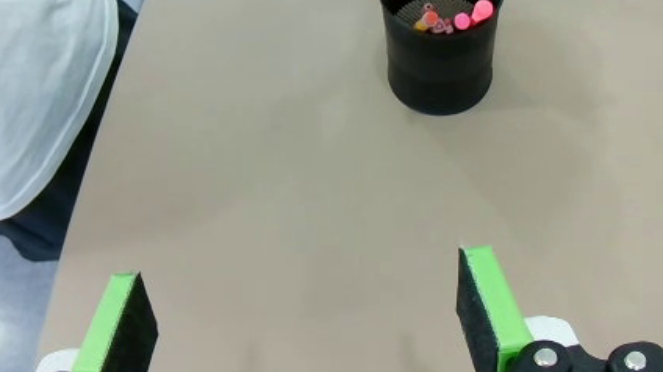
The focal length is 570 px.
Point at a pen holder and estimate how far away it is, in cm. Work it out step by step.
Position in the image: (440, 72)
Opposite edges: (385, 27), (496, 27)
Apparent size = 496 - 385 = 111 px
Real size ≈ 7.1 cm
Distance from the camera = focal length * real size / apparent size = 570 * 7.1 / 111 = 36.5 cm
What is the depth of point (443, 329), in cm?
34.2
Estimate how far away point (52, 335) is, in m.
0.39
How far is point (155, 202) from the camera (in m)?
0.43
